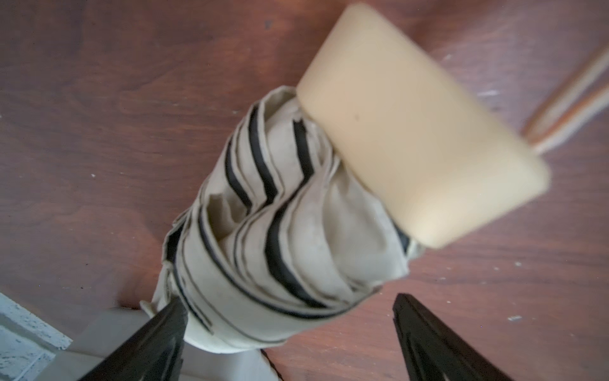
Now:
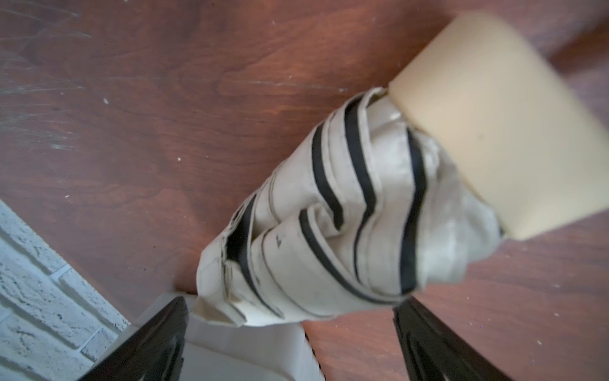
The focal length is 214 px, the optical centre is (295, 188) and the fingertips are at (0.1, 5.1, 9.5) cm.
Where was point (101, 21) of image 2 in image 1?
out of view
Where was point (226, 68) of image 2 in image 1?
[121, 86]
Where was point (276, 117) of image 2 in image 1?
[181, 136]
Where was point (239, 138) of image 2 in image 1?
[150, 155]
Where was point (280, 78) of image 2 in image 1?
[176, 99]
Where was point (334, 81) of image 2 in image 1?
[226, 103]
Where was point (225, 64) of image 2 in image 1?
[119, 83]
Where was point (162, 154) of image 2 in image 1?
[73, 170]
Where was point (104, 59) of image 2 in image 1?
out of view
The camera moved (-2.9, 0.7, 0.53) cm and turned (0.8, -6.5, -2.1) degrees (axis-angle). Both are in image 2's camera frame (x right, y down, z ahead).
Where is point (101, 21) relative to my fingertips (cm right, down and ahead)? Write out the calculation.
Match in image 1: out of view, so can't triangulate
Depth by eye ≈ 9.1 cm
Right of the camera ≈ -8.3 cm
Down from the camera ≈ -6.6 cm
Offset = (right, down, depth) - fingertips = (-8.3, -6.6, 9.1) - (0.1, 5.1, 9.5) = (-8.4, -11.7, -0.4) cm
Between the fingers? no
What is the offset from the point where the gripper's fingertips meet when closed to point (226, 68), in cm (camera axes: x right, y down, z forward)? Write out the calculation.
Match in image 1: (121, 86)
Lens distortion: small
With the camera's turn undone = (121, 86) rotated by (-0.8, 6.5, 2.1) degrees = (162, 92)
Disparity in x = 162 - 226 = -64 px
Pixels from centre = 162 - 295 = -133 px
Depth = (focal length * move right - pixels from centre * move ahead) / disparity = (214 * (-2.9) - (-133) * 0.53) / (-64) = (-620.6 - (-70.49)) / (-64) = -550.11 / (-64) = 8.6 cm
Right of the camera ≈ -2.8 cm
Down from the camera ≈ -4.5 cm
Offset = (right, down, depth) - fingertips = (-2.8, -4.5, 8.6) - (0.1, 5.1, 9.5) = (-2.9, -9.6, -0.9) cm
Between the fingers? no
